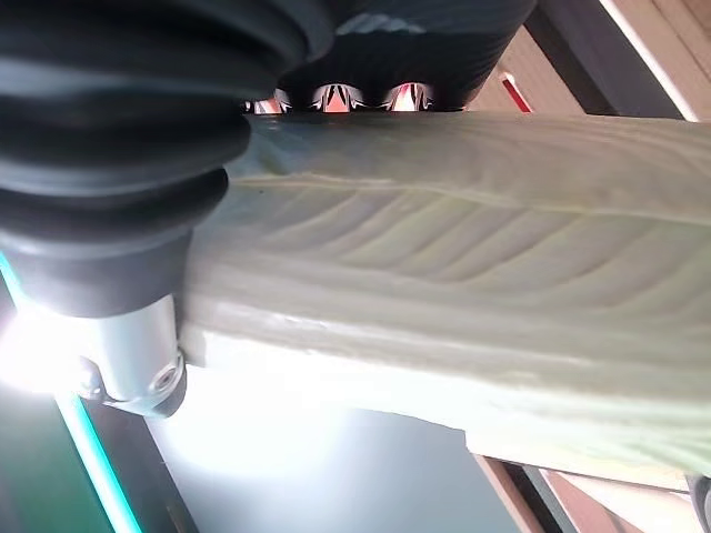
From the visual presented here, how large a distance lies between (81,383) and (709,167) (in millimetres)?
142

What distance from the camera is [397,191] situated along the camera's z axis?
7.7 centimetres

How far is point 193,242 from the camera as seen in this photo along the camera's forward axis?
8.2 centimetres

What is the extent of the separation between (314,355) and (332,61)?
6.8cm

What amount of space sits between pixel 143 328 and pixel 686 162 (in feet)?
0.384

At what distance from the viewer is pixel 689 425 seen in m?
0.069

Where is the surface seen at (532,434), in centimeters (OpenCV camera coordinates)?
(4.3, 3.4, 7.9)

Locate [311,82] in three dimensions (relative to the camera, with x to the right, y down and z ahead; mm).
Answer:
(-7, -50, 88)

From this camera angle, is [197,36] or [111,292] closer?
[197,36]

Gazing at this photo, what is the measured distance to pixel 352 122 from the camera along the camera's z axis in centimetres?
8.8

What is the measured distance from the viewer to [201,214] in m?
0.070

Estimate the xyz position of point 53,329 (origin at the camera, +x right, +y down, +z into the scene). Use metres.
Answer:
(-0.059, 0.010, 0.074)

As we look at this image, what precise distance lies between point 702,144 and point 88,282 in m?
0.125

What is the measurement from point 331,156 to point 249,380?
0.195ft

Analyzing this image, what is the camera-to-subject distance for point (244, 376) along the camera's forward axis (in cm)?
9.1

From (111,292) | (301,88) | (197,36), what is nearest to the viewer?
(197,36)

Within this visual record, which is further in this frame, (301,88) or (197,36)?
(301,88)

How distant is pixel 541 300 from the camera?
2.86 inches

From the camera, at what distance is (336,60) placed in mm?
80

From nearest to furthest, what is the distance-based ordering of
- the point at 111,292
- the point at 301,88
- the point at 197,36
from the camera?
the point at 197,36, the point at 111,292, the point at 301,88

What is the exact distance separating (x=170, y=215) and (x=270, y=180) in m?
0.025

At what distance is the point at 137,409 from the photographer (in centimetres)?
9.2

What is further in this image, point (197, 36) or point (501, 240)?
point (501, 240)
